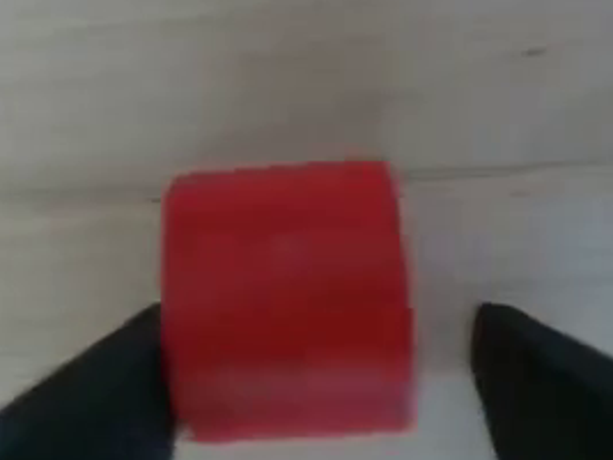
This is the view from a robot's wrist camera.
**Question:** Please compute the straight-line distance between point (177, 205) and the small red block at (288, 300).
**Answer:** 1.7 cm

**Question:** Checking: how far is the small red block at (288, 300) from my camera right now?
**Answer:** 8.1 cm

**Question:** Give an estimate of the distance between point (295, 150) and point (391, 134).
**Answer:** 1.4 cm

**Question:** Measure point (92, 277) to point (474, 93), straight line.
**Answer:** 6.1 cm

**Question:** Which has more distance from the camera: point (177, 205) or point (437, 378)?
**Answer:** point (437, 378)

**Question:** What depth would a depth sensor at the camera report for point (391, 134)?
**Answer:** 10.5 cm

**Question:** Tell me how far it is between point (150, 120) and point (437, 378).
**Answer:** 5.7 cm

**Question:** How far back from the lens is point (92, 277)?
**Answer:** 11.0 cm

